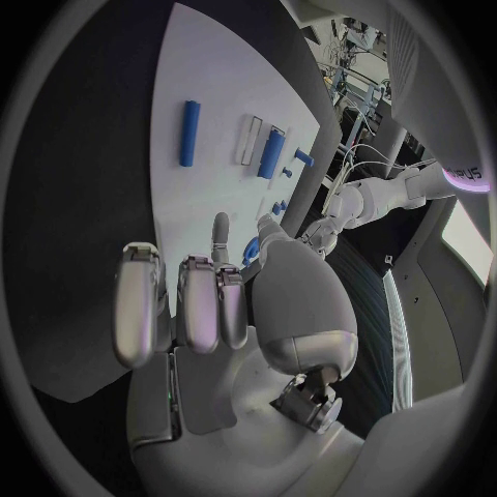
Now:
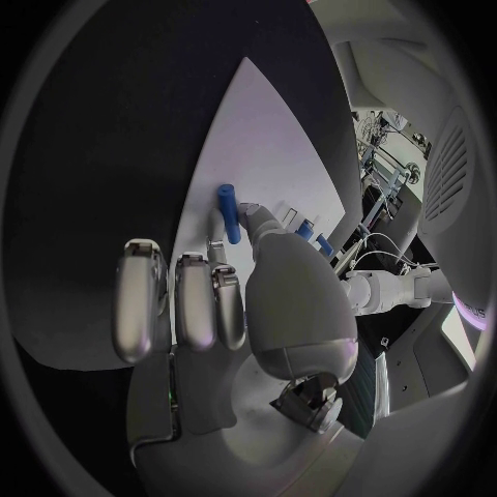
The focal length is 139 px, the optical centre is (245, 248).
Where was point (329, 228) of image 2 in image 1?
[306, 143]
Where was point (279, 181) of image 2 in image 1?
[236, 94]
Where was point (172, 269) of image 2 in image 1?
[155, 209]
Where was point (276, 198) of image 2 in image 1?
[239, 110]
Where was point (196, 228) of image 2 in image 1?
[168, 156]
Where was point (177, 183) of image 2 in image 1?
[142, 119]
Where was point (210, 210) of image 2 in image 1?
[177, 134]
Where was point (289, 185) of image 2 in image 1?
[248, 97]
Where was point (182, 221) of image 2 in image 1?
[154, 152]
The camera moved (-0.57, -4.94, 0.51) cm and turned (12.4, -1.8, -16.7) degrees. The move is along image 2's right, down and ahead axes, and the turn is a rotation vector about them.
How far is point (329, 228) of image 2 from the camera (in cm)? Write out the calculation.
In image 1: (306, 143)
Lens distortion: too large to triangulate
Depth by eye ≈ 31.6 cm
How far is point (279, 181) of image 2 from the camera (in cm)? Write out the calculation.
In image 1: (236, 94)
Lens distortion: too large to triangulate
Depth by eye ≈ 14.5 cm
